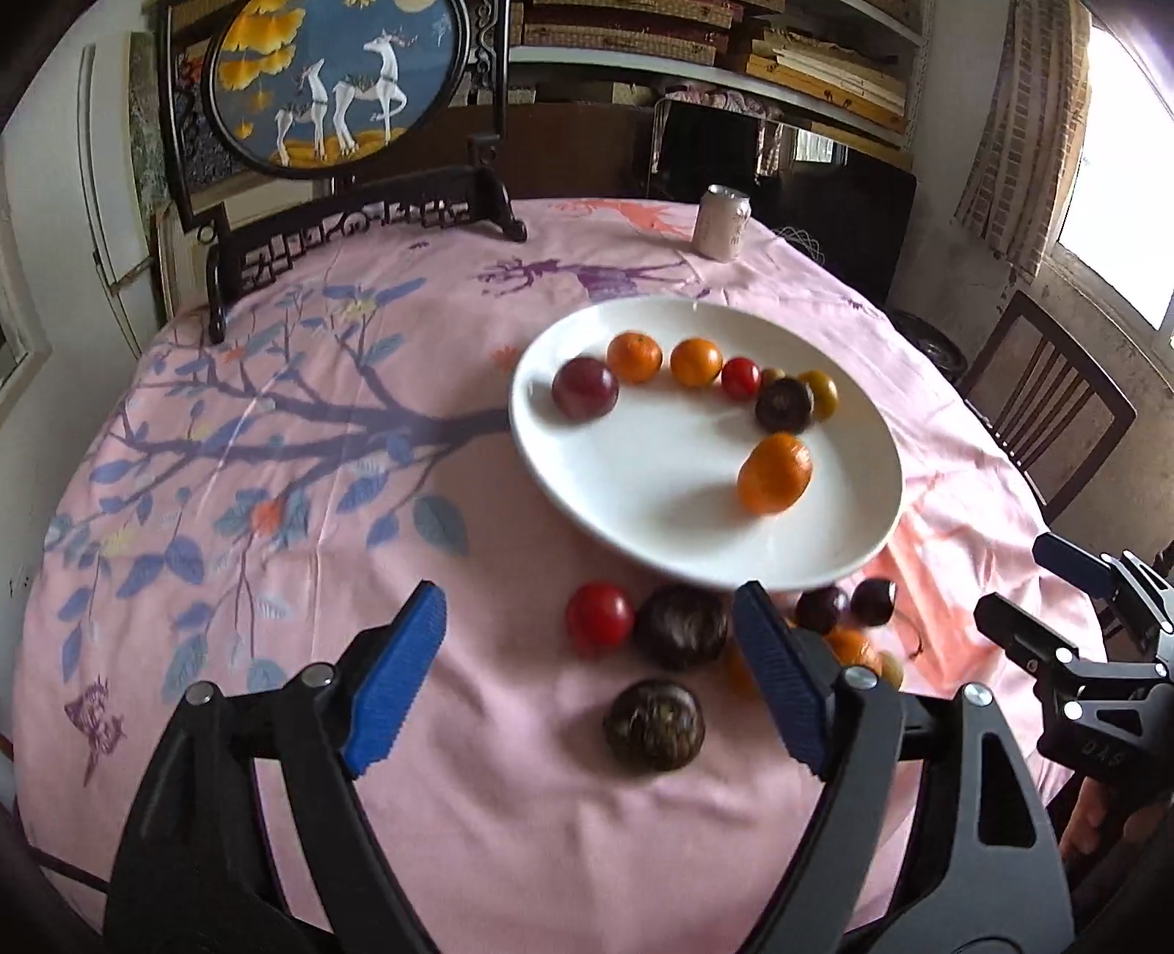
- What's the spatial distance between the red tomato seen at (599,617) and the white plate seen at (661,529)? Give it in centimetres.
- 6.9 centimetres
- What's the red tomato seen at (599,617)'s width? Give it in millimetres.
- 29 millimetres
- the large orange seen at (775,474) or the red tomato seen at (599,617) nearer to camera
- the red tomato
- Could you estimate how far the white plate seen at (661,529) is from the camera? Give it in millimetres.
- 232 millimetres
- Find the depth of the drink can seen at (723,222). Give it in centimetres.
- 47.7 centimetres
